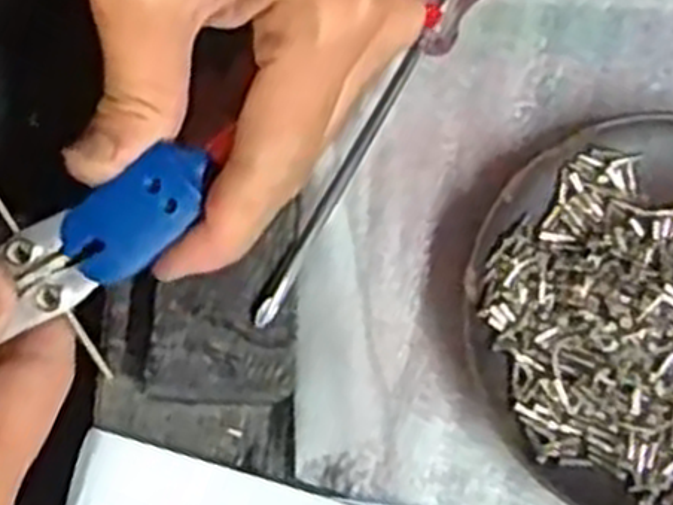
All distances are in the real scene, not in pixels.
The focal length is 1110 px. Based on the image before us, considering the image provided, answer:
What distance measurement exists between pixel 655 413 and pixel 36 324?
168 mm

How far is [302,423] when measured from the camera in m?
0.305

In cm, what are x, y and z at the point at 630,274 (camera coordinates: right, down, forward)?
(8.4, 0.6, 31.6)

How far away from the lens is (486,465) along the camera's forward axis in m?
0.314

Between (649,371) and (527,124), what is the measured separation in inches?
3.30

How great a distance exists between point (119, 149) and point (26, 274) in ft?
0.126

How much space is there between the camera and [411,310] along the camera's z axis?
0.325m

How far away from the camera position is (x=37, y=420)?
0.263 metres

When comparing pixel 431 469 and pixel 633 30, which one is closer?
pixel 431 469

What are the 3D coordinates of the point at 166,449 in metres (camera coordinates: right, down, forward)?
(-0.048, 0.055, 0.315)

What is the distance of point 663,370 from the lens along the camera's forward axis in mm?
309

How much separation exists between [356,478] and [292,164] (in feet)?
0.337

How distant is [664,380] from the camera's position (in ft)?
1.013

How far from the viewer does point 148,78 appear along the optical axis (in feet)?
0.859

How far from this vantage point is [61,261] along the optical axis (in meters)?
0.273

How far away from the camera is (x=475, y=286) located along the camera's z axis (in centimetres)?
31.1

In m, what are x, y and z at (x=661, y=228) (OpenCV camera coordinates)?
(0.096, -0.007, 0.323)

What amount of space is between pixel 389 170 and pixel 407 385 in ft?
0.214

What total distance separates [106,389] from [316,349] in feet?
0.207
